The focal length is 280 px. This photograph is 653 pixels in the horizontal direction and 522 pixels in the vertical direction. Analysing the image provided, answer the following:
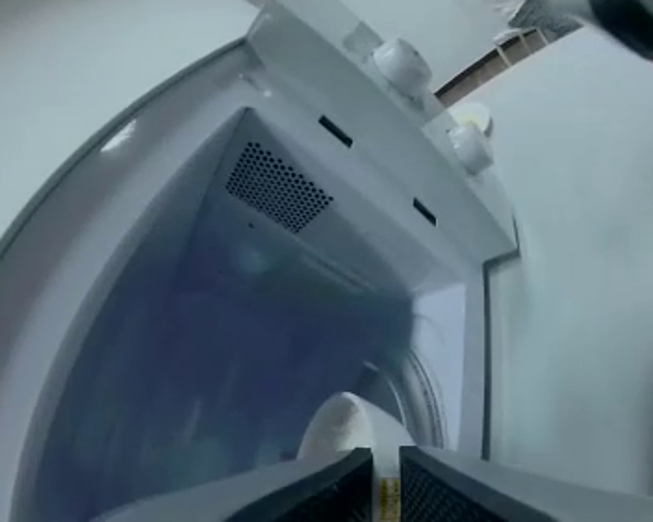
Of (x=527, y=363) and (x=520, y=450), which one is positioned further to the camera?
(x=527, y=363)

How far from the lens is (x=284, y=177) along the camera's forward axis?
0.531ft

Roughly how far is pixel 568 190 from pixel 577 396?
19.1 cm

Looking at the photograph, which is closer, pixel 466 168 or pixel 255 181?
pixel 255 181

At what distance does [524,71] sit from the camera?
37.8 centimetres

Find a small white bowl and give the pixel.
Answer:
[349, 431]

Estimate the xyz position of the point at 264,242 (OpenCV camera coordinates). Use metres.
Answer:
(-0.043, -0.013, 0.198)

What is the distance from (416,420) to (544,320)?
0.409 feet

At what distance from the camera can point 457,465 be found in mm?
67

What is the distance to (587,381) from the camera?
11.8cm

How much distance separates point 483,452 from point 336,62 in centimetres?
26.5

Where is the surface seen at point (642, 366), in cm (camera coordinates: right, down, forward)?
(18.4, 5.6, 9.2)

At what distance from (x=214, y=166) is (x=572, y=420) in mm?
259

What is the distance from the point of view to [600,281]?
0.467 feet

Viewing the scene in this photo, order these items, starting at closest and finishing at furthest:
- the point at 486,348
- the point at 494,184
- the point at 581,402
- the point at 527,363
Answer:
the point at 581,402
the point at 527,363
the point at 486,348
the point at 494,184

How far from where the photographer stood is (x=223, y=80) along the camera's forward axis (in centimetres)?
13.4

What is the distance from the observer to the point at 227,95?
13.3 centimetres

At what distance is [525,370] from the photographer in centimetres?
15.8
